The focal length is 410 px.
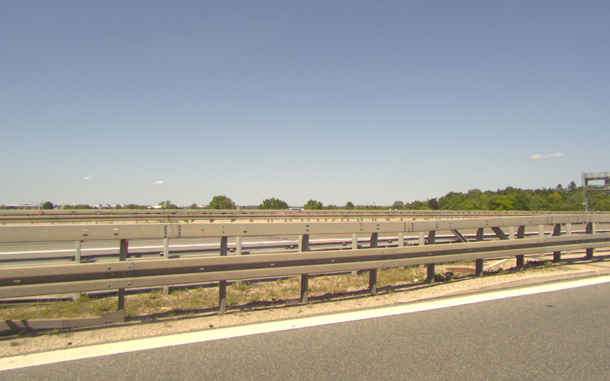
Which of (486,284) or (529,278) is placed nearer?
(486,284)

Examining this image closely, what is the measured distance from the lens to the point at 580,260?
31.4ft

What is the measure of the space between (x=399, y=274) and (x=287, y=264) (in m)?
3.37

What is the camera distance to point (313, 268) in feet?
19.3

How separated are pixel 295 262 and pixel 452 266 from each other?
4.99 metres

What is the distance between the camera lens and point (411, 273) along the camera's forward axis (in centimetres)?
848

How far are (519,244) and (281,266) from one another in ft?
17.5

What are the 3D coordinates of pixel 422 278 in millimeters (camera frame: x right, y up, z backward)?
(2243, -1619, -7921)

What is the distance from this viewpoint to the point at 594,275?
318 inches

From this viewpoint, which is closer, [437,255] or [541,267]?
[437,255]

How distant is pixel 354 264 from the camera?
6.29 metres

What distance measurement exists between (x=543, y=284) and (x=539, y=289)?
17.9 inches

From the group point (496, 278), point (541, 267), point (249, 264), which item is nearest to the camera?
point (249, 264)

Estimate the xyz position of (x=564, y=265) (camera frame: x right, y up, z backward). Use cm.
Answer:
(541, -151, -880)

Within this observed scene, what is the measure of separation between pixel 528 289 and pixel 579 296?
2.22 feet

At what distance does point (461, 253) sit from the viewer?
7.44m

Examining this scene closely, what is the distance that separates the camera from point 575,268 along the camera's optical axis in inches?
332

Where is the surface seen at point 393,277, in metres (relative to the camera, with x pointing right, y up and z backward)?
(1.76, -1.67, -8.23)

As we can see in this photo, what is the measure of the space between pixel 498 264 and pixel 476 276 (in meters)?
1.60

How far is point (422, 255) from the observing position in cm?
697

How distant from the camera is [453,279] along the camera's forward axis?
744cm

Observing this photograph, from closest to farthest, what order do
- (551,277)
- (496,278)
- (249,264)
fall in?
(249,264) → (496,278) → (551,277)

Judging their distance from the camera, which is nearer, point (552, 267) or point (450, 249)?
point (450, 249)
